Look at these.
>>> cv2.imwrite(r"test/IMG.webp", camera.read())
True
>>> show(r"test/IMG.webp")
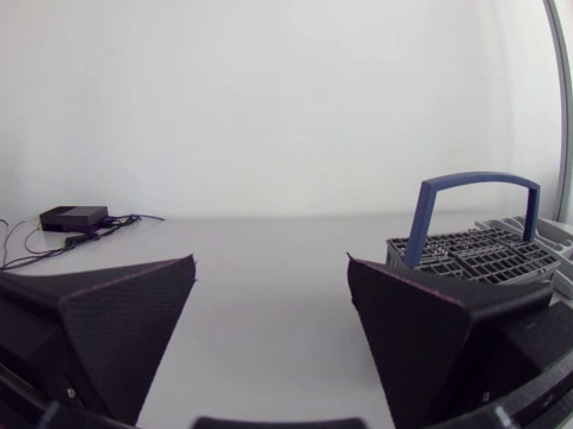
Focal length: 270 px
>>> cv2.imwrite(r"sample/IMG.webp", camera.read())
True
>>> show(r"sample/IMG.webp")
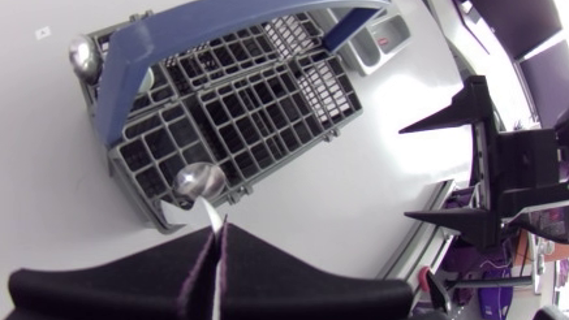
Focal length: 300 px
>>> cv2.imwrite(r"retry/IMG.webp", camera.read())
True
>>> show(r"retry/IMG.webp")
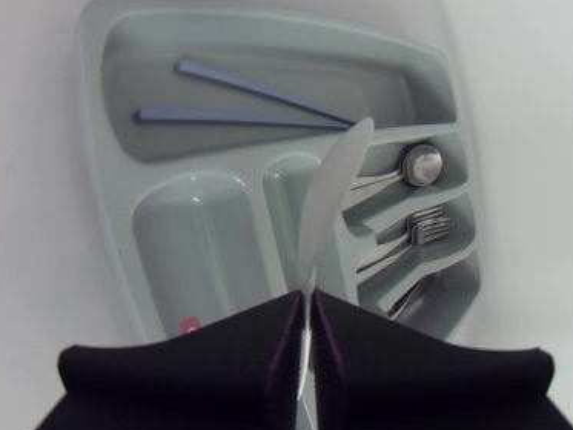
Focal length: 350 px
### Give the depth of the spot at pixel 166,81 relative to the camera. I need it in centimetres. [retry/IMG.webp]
17.6 cm

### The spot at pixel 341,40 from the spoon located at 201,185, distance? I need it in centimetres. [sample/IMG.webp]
18.8 cm

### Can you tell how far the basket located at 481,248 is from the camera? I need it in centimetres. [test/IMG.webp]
27.4 cm

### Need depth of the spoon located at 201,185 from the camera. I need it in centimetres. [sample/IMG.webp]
16.0 cm

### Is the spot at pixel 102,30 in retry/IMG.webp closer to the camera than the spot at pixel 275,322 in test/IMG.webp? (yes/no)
yes

